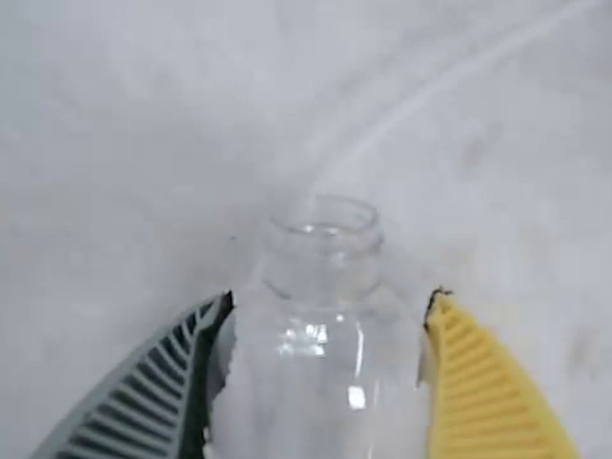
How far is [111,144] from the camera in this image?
0.434 feet

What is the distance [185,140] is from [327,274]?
0.045m

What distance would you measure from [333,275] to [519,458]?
2.20 inches

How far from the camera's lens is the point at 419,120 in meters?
0.129

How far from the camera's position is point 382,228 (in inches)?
5.31

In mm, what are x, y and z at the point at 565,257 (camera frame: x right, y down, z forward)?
(61, 7, 136)

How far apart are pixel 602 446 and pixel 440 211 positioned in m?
0.074

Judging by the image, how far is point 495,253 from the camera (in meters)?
0.136

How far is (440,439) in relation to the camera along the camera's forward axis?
0.090 meters

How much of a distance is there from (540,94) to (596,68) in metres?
0.013

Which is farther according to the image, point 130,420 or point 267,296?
point 267,296

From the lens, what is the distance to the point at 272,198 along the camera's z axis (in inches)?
5.29

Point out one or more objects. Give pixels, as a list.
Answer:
- clear bottle [321,337]

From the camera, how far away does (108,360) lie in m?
0.145

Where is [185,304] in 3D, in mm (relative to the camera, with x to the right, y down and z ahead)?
(-30, 18, 141)

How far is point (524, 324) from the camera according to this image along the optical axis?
0.140 metres
